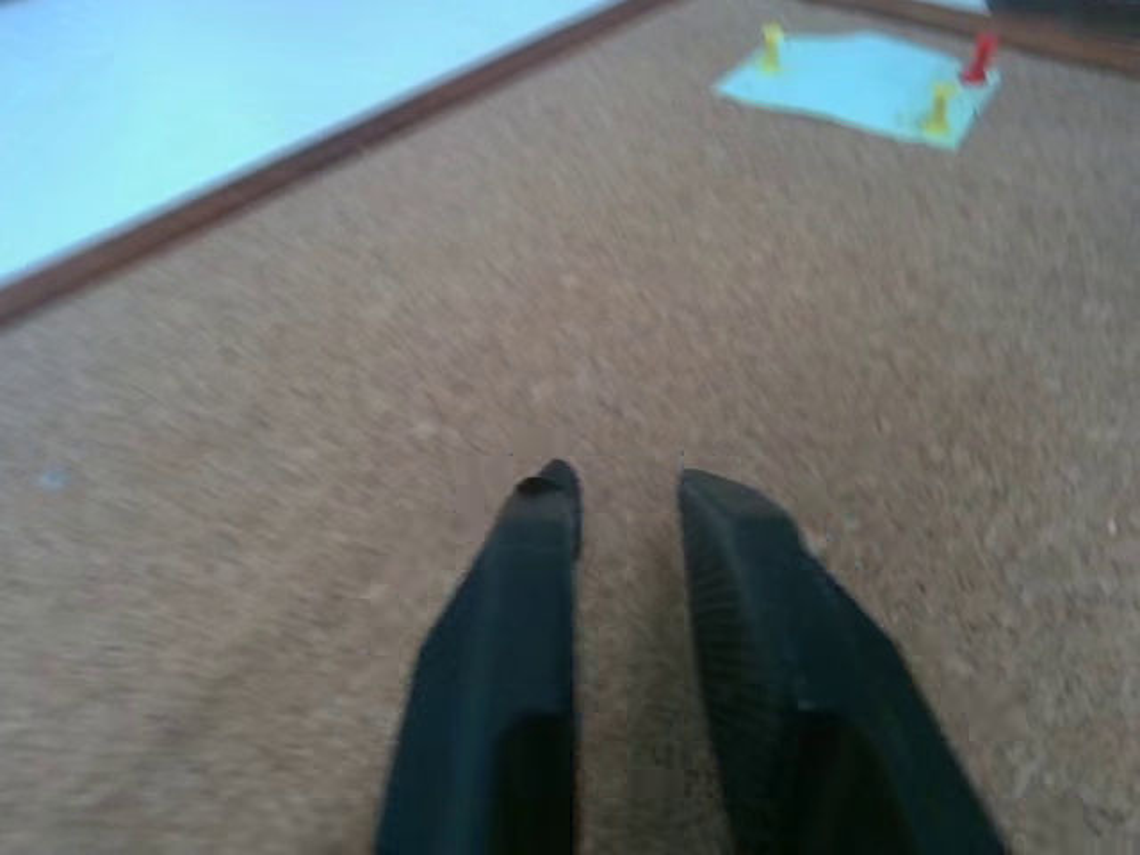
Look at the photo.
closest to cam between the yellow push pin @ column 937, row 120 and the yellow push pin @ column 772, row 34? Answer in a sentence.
The yellow push pin @ column 937, row 120 is closer to the camera.
